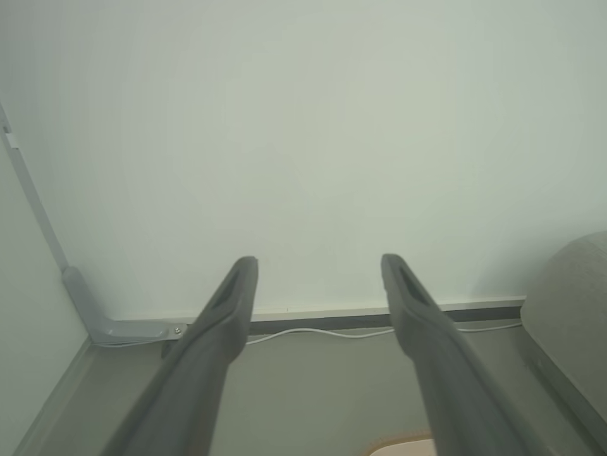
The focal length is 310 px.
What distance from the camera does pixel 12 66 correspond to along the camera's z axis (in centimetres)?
47.5

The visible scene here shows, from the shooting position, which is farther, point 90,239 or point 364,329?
point 364,329

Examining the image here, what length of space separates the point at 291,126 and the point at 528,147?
1.491 feet

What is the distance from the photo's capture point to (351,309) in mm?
741

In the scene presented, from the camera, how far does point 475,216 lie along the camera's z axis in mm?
632

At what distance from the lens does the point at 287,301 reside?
0.729m

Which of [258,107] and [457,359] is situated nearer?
[457,359]

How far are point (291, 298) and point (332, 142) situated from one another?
372 millimetres

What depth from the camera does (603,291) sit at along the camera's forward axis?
0.438 m

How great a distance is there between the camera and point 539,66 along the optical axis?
1.607 ft

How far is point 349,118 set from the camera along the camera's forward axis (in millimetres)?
530

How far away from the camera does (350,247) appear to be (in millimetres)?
661

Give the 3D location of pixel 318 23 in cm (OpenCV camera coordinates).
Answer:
(2.3, -30.4, 46.2)

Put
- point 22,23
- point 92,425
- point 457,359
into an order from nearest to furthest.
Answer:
point 457,359 → point 22,23 → point 92,425

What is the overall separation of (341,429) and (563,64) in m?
0.758

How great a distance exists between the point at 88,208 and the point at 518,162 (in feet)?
2.724

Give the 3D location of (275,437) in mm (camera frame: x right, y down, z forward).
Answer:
(-50, 382, 543)

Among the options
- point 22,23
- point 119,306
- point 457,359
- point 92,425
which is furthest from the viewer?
point 119,306

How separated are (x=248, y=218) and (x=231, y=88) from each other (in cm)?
23.3

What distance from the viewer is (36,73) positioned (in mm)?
482

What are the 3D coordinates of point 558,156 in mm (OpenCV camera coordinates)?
(507, -144, 568)

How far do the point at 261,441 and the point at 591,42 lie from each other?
0.899 m
